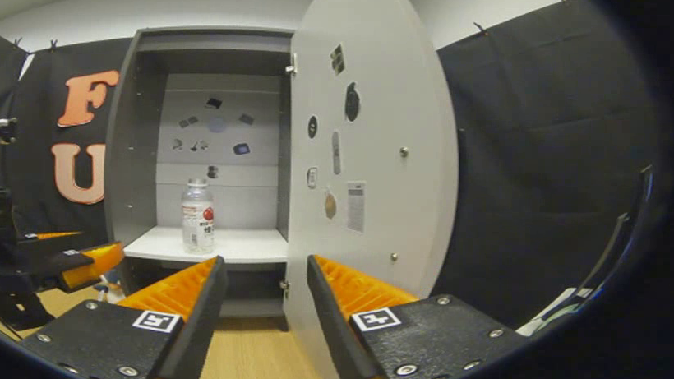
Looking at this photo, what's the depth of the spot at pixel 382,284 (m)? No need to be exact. That's 0.12 metres.
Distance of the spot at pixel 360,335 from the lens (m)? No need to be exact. I'd say 0.07 metres.
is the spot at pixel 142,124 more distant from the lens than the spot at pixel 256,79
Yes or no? No
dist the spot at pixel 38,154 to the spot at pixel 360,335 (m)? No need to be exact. 1.18 metres
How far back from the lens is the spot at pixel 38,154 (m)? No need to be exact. Its depth is about 0.48 metres.
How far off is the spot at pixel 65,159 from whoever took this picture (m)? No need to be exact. About 0.55 metres.
